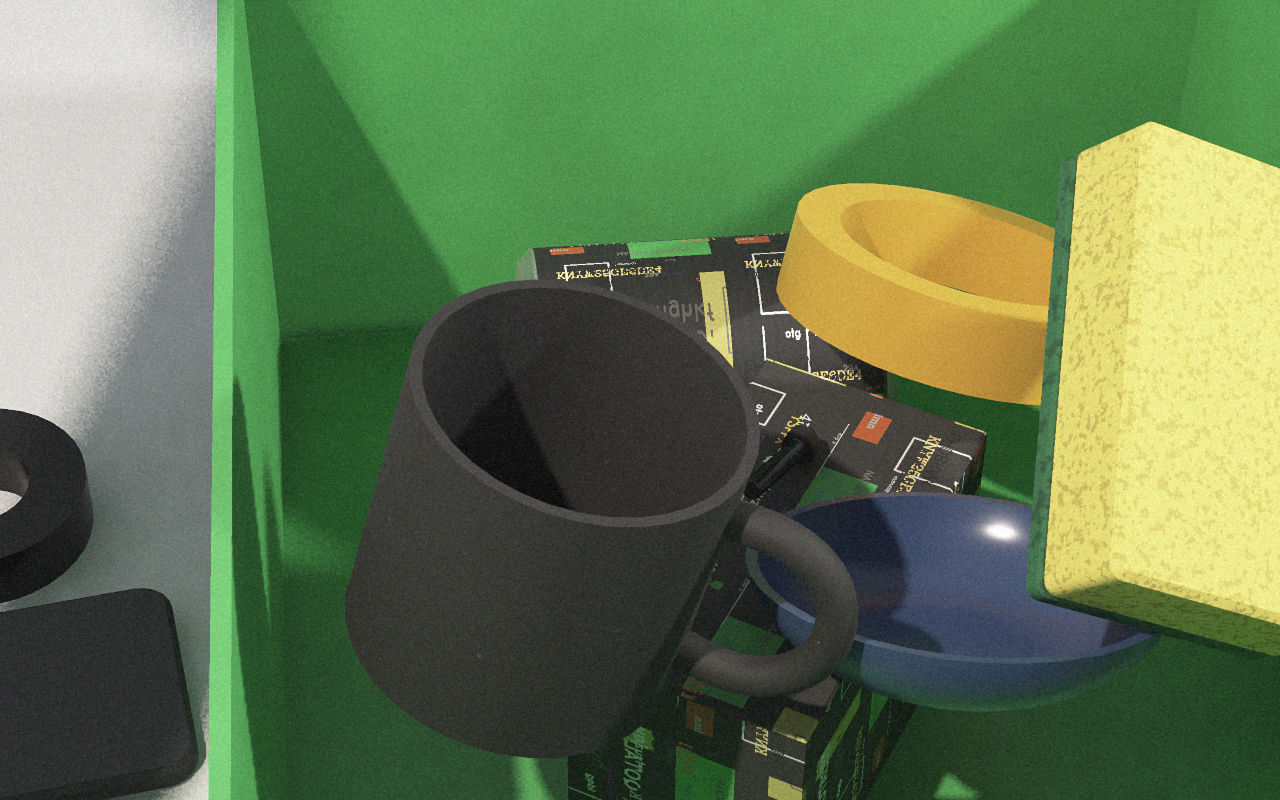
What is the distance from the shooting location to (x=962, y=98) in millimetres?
899

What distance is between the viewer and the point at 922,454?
31.05 inches

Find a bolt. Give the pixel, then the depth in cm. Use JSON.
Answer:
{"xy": [785, 459], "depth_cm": 77.2}

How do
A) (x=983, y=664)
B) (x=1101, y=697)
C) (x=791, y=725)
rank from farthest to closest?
(x=1101, y=697)
(x=791, y=725)
(x=983, y=664)

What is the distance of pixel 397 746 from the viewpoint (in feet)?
2.68

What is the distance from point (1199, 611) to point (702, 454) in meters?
0.12

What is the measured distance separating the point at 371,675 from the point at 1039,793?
22.1 cm

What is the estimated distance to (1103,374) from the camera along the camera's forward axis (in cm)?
66.3

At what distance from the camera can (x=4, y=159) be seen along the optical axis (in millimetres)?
1011

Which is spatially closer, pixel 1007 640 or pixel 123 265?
pixel 1007 640

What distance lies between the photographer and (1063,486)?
0.67 m

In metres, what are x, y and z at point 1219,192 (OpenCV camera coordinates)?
(0.138, -0.049, 0.680)

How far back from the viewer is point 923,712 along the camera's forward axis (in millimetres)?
827

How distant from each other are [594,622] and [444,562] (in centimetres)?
3.6

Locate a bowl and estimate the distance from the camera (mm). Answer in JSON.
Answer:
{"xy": [947, 604], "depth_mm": 748}

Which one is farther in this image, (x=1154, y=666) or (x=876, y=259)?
(x=1154, y=666)

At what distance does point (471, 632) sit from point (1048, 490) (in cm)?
13.9

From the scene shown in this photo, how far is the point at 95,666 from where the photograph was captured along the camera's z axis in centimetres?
83.0

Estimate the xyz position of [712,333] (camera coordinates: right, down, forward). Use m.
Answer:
(0.021, -0.020, 0.844)
